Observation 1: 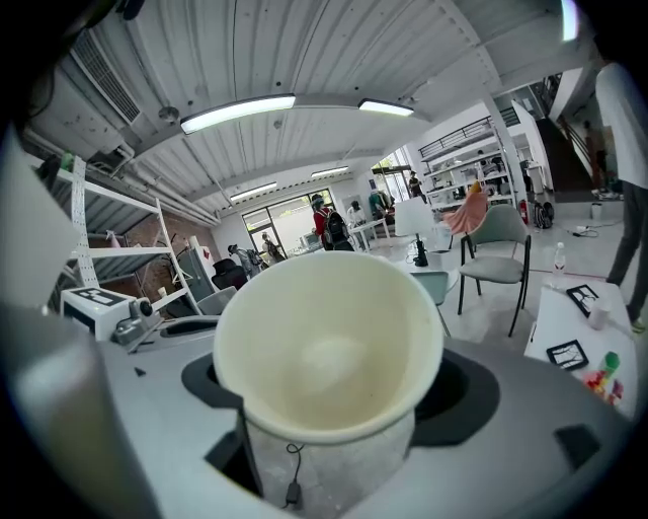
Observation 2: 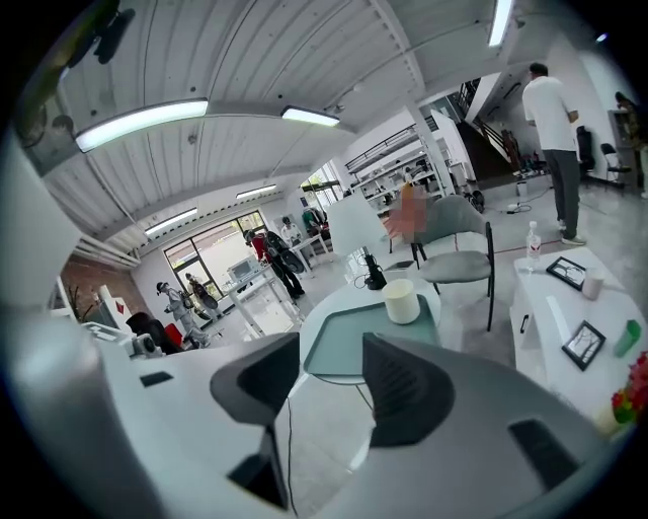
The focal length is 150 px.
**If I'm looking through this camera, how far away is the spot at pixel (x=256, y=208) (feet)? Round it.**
15ft

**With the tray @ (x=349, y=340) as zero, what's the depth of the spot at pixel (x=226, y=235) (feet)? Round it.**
12ft

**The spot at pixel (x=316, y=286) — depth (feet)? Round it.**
9ft

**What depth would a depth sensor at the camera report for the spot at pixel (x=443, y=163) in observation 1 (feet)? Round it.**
8ft

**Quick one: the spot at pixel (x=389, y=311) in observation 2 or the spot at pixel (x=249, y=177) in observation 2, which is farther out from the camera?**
the spot at pixel (x=249, y=177) in observation 2

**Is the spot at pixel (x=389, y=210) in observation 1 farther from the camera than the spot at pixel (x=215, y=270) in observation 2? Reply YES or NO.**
YES

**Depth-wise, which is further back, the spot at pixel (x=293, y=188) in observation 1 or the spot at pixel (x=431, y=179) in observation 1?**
the spot at pixel (x=293, y=188) in observation 1

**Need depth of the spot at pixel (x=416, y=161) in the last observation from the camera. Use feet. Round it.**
9ft

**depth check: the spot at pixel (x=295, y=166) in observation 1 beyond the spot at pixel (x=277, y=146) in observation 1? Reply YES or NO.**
YES

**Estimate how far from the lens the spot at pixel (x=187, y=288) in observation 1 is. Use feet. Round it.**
4ft

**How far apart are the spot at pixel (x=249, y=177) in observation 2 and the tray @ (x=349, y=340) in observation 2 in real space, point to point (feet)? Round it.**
13ft

